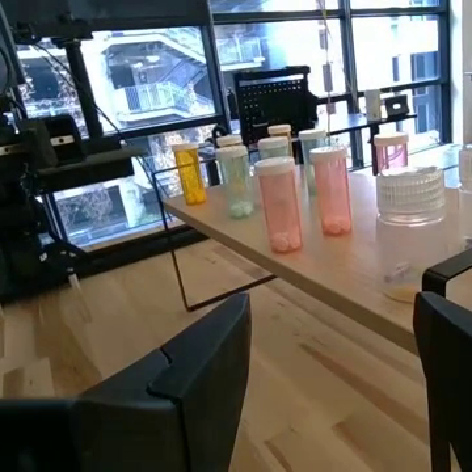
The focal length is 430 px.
Q1. With x growing to the right, is centre_x minus the bottle at (331, 157)'s x greater than zero?
A1. no

Q2. Which side edge of the image is the white cap at (388, 138) not close to, left or right?
A2. left

